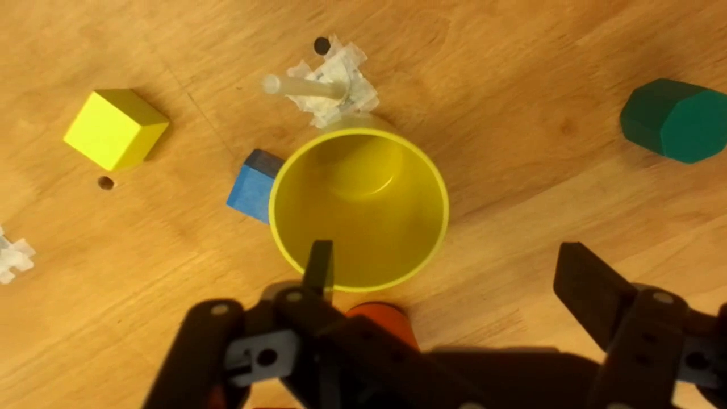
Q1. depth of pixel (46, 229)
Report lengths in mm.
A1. Close to 276mm.

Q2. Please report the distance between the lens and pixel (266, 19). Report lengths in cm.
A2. About 22.4cm from the camera.

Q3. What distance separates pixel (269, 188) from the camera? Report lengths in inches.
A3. 9.2in, roughly.

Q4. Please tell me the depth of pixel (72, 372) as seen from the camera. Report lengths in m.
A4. About 0.327m from the camera.

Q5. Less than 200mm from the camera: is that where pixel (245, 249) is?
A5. no

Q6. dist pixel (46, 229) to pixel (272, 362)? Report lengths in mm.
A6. Just about 246mm.

